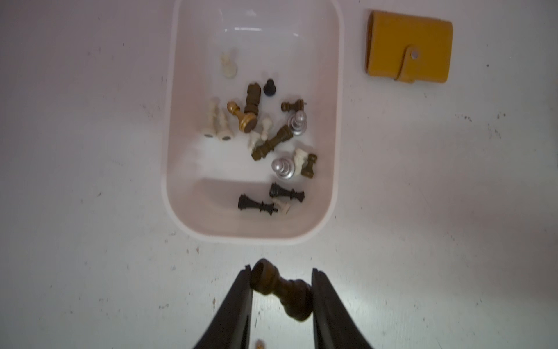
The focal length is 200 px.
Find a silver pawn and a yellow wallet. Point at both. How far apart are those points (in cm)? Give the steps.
Silver pawn: pixel (297, 124), depth: about 23.6 cm
Yellow wallet: pixel (407, 41), depth: about 24.4 cm
Gap across the image: about 17.1 cm
Depth gap = 24.4 - 23.6 = 0.8 cm
Total distance = sqrt(gap across the image^2 + depth gap^2) = sqrt(17.1^2 + 0.8^2) = 17.1 cm
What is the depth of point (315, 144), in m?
0.247
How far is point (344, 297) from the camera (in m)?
0.247
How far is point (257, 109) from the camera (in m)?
0.234
